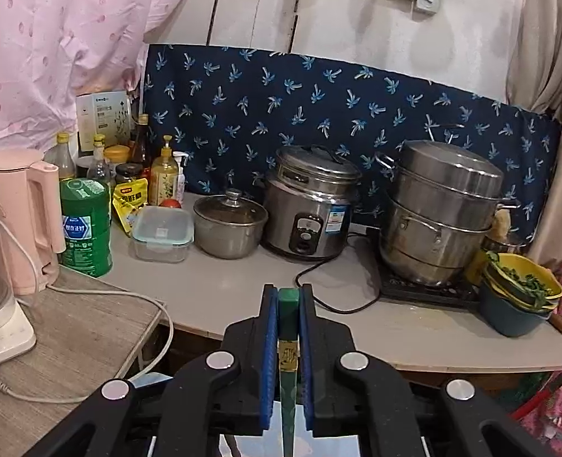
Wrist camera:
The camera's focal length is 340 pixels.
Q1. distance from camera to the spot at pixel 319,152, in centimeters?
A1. 90.3 centimeters.

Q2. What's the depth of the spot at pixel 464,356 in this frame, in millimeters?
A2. 620 millimeters.

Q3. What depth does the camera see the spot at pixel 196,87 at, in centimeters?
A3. 101.3 centimeters.

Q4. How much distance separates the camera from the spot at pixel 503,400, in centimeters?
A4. 79.6 centimeters.

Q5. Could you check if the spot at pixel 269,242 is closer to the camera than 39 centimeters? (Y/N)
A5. N.

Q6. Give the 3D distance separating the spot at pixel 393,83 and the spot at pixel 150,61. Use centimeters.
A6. 78.8 centimeters.

